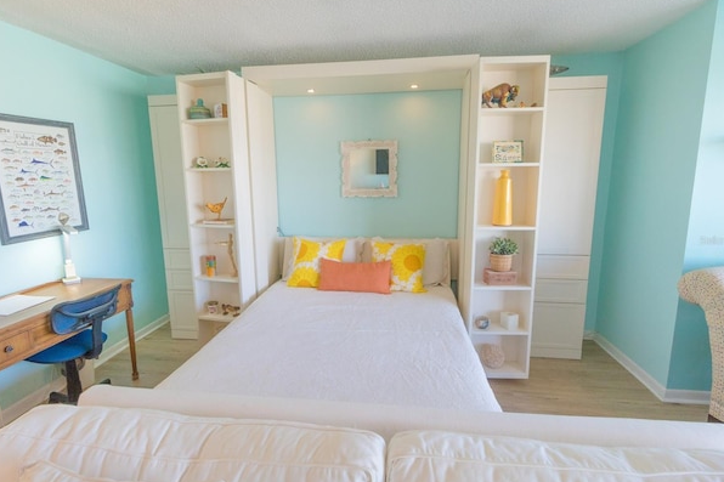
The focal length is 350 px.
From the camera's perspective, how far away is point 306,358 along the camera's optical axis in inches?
67.4

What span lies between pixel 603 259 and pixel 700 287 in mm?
1185

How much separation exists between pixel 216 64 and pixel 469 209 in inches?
94.7

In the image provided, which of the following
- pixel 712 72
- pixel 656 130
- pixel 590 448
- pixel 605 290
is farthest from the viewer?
pixel 605 290

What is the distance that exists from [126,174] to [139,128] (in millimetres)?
462

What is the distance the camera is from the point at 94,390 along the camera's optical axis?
3.79 feet

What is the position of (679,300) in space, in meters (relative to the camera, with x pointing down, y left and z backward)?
(0.36, -1.94, -2.19)

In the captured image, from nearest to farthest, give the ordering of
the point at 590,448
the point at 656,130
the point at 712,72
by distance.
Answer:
1. the point at 590,448
2. the point at 712,72
3. the point at 656,130

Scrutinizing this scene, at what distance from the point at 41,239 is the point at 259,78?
1.87 metres

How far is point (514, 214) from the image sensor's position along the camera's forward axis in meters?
2.68

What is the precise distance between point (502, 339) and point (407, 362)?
53.2 inches

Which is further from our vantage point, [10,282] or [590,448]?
[10,282]

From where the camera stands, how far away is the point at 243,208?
8.72 ft

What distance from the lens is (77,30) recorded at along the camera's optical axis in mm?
2228

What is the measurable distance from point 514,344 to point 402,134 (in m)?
1.91

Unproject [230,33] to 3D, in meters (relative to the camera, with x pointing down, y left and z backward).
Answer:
(-1.38, 0.87, -2.30)

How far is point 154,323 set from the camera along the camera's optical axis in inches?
135

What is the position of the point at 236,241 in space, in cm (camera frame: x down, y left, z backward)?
(0, 94, -260)

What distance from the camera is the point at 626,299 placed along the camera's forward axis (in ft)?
9.02

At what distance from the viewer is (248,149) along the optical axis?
268cm

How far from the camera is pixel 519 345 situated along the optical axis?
2674mm

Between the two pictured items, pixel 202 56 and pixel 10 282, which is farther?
pixel 202 56
